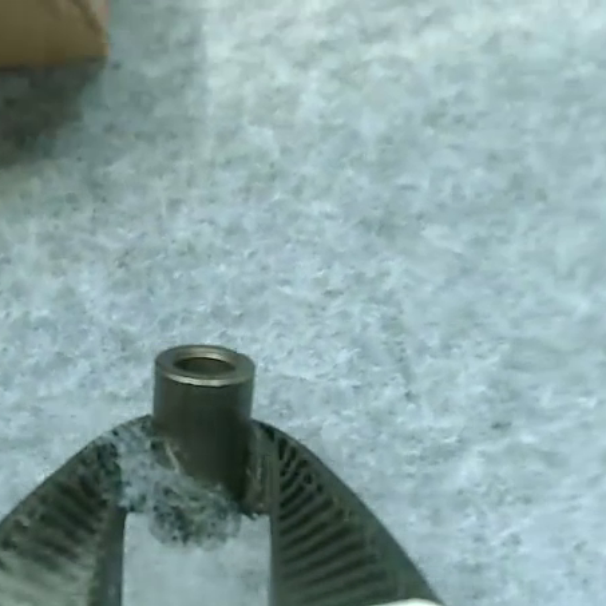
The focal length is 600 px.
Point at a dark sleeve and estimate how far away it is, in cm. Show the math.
Position in the image: (202, 401)
Endpoints: (196, 477), (206, 345)
Span in pixels = sqrt((206 - 196)^2 + (477 - 345)^2) = 132 px
Real span: about 2.4 cm
Distance = focal length * real span / span in pixels = 600 * 2.4 / 132 = 10.9 cm
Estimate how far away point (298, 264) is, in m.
0.142
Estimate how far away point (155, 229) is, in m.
0.143
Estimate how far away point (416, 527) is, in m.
0.146
